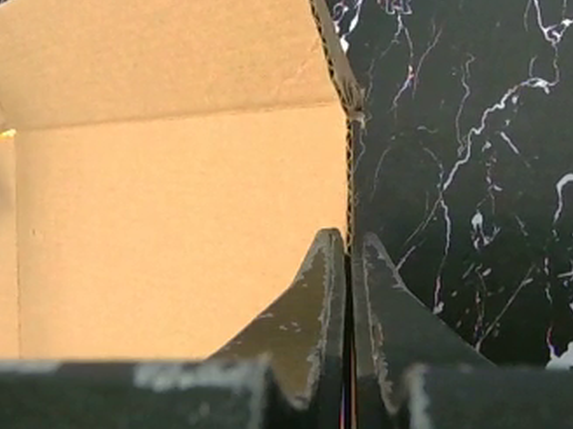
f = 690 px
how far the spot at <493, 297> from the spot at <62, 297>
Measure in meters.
The distance is about 0.197 meters.
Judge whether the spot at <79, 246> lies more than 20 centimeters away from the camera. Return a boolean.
True
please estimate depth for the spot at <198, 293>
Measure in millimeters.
Looks like 238 millimeters.
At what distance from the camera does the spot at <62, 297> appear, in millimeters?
It's about 319 millimeters away.
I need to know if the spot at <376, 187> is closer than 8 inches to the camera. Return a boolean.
False
